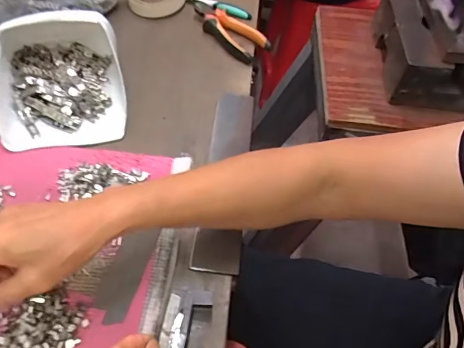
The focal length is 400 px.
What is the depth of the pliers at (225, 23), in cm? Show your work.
Opposite edges: (195, 3), (265, 49)
True size across the line of sight ≈ 13.4 cm
Size in the image = sqrt((265 - 195)^2 + (49 - 3)^2) = 84 px
Distance from the camera = focal length * true size / size in the image = 400 * 13.4 / 84 = 63.8 cm
